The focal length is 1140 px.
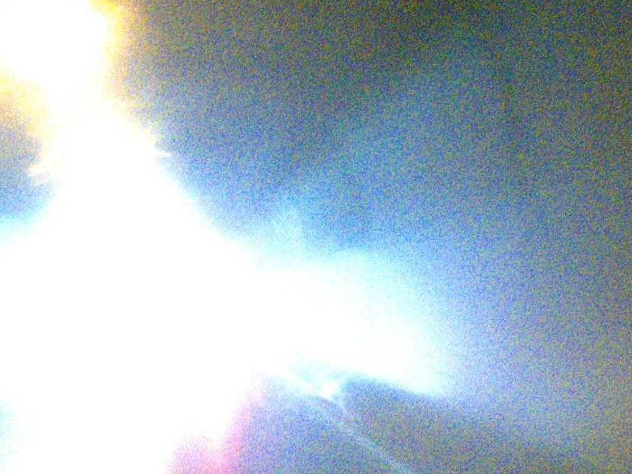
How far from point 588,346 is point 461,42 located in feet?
14.5

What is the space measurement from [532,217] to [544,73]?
1.79 meters

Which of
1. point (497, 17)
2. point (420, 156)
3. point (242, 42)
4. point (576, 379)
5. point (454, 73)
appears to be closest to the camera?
point (576, 379)

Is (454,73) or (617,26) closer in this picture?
(617,26)

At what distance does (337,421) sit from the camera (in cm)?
1525

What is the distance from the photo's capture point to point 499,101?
13.2 metres

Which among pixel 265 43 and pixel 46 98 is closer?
pixel 265 43

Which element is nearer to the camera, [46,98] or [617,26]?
[617,26]

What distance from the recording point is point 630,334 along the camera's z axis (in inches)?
401

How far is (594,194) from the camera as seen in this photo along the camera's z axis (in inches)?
437

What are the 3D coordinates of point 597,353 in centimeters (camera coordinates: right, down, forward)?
(256, 102, 1069)

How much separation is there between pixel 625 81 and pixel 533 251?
334cm

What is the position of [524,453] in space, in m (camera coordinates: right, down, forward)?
(1.98, 1.98, 11.03)

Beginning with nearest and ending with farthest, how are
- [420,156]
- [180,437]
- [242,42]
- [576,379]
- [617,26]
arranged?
[617,26], [576,379], [242,42], [420,156], [180,437]

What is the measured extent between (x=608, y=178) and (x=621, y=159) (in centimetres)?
32

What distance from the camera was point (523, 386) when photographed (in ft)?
41.6

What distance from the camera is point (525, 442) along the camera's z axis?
1169 centimetres

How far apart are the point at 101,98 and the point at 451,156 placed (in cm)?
723

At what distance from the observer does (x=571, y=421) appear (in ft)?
36.5

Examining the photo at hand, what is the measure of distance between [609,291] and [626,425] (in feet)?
4.74

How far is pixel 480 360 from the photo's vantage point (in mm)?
14742

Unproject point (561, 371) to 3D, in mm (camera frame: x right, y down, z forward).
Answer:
(2444, 1295, 11681)

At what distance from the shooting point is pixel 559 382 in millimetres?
11940
